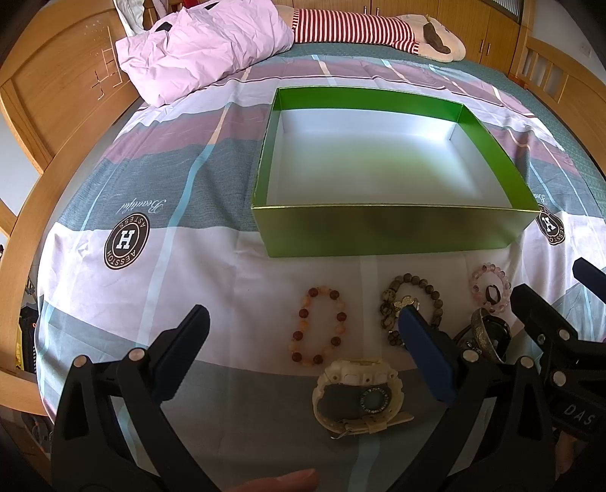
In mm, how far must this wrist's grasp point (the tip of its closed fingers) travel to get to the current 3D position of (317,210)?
60

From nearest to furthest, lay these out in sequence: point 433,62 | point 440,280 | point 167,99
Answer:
1. point 440,280
2. point 167,99
3. point 433,62

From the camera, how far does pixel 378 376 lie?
0.12 meters

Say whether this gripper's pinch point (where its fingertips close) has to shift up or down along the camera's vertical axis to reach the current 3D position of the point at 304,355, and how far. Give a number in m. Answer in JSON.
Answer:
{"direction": "down", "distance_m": 0.055}

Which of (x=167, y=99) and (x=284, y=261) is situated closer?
(x=284, y=261)

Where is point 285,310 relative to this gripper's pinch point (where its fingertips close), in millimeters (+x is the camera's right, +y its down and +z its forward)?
(-14, 22, 56)

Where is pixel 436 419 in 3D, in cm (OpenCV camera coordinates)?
(11.1, 14.8, 12.6)

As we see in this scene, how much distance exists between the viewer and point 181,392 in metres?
0.15

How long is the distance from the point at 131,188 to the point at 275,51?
0.61 meters

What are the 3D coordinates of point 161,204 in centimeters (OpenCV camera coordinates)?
(-18.1, -4.7, 25.7)

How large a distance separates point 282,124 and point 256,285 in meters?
0.22

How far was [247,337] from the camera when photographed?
17.6cm

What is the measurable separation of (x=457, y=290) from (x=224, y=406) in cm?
23.1

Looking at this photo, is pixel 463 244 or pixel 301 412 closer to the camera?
pixel 301 412

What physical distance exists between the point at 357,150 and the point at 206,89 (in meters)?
0.43

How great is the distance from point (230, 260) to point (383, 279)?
0.14 meters

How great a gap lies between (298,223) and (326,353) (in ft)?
0.34

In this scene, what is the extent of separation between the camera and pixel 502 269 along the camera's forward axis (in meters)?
0.19

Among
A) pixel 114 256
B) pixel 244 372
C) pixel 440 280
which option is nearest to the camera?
pixel 244 372

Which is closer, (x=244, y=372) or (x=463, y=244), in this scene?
(x=244, y=372)

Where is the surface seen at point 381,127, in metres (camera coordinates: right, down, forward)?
(0.114, -0.165, 0.295)

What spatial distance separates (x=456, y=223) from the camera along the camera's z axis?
16.1 cm

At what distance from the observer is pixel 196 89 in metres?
0.45

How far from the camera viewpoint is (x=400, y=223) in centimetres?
16.3

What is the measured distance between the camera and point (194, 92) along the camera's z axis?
45.1cm

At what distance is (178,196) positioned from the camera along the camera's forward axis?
10.25 inches

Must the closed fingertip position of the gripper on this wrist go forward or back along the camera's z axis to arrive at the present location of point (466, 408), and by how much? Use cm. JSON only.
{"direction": "back", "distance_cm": 9.1}
